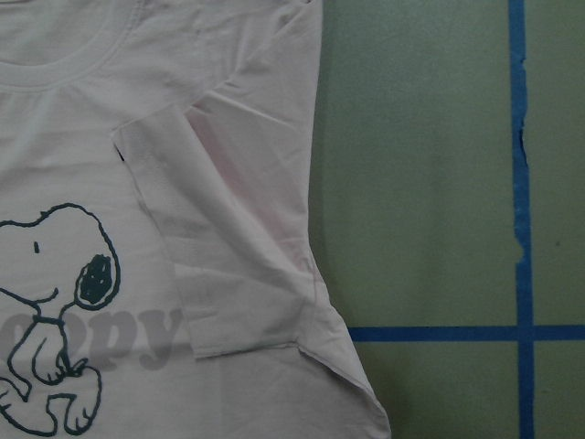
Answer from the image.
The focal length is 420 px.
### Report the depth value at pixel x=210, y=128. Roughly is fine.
About 30 centimetres

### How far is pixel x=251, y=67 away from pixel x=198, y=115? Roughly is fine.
About 5 centimetres

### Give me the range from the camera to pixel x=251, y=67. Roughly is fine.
About 29 centimetres

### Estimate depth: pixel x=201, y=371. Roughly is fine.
About 30 centimetres

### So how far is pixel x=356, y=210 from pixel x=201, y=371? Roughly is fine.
About 15 centimetres

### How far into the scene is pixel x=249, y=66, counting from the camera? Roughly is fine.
About 29 centimetres

